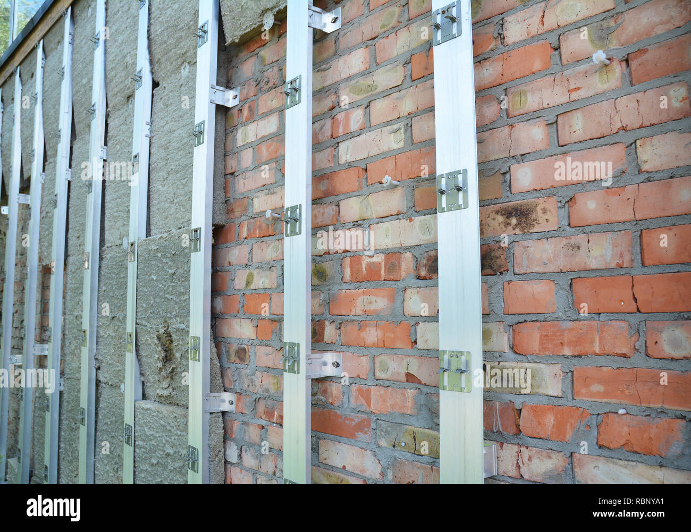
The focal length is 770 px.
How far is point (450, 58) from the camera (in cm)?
149.3
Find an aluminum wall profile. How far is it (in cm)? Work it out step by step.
Pixel: (60, 252)
Edge pixels: (50, 480), (70, 7)
Size in the image = √((70 − 50)² + (480 − 7)²) = 473 px
Real size ≈ 192.1 cm
Distance from the camera = focal length × real size / size in the image = 770 × 192.1 / 473 = 312.7 cm
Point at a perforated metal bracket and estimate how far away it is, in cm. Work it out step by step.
Pixel: (452, 191)
Edge pixels: (446, 211), (457, 170)
Size in the image = √((457 − 446)² + (211 − 170)²) = 42 px
Real size ≈ 8.2 cm
Distance from the camera = focal length × real size / size in the image = 770 × 8.2 / 42 = 150.3 cm
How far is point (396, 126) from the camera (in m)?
1.680
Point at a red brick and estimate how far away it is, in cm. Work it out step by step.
Pixel: (574, 338)
Edge pixels: (513, 337), (638, 338)
Size in the image = √((638 − 513)² + (338 − 337)²) = 125 px
Real size ≈ 22.1 cm
Distance from the camera = focal length × real size / size in the image = 770 × 22.1 / 125 = 136.1 cm
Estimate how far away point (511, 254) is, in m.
1.455
